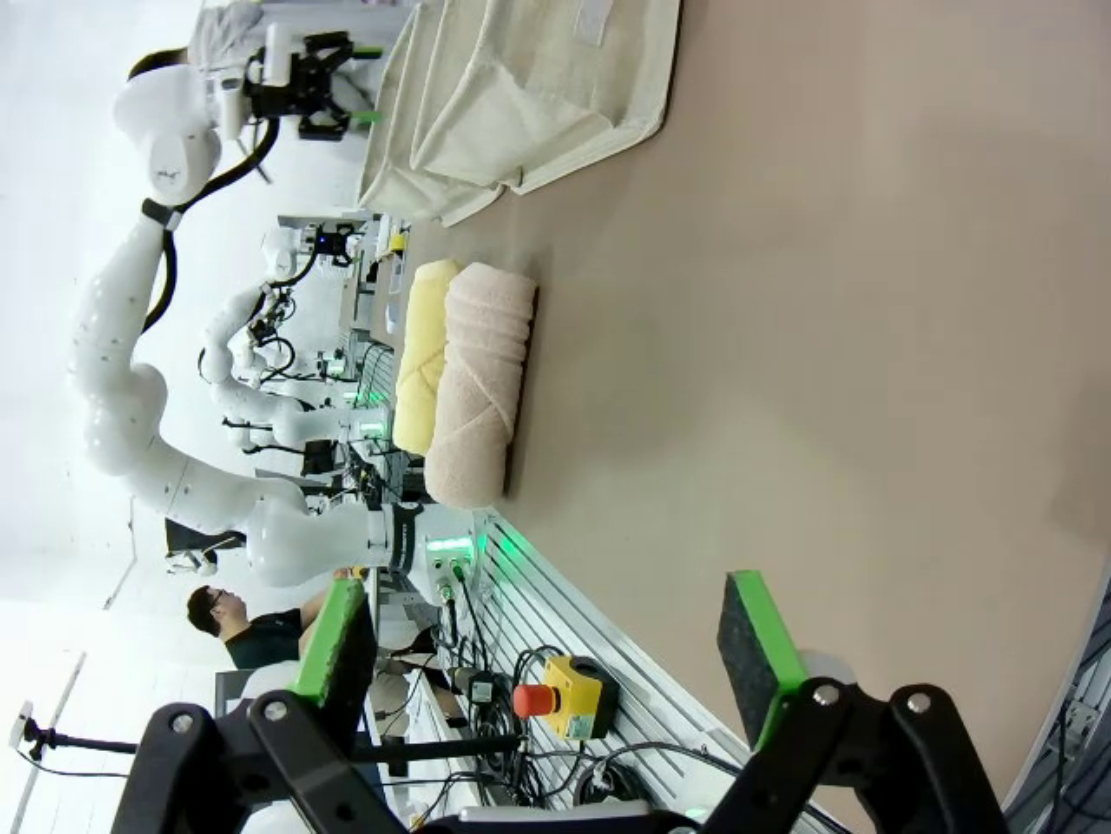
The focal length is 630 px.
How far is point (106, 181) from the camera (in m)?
4.10
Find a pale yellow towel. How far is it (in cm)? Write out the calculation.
Position in the image: (426, 334)
Endpoints: (407, 450), (438, 260)
Apparent span = √((438 - 407)² + (450 - 260)²) = 193 px
Physical span ≈ 21.8 cm
Distance = focal length · physical span / apparent span = 630 · 21.8 / 193 = 71.2 cm
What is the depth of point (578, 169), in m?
0.49
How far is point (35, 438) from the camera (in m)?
4.01
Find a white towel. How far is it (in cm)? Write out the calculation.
Position in the image: (488, 304)
Endpoints: (463, 508), (494, 269)
Apparent span = √((494 - 463)² + (508 - 269)²) = 241 px
Physical span ≈ 21.3 cm
Distance = focal length · physical span / apparent span = 630 · 21.3 / 241 = 55.7 cm
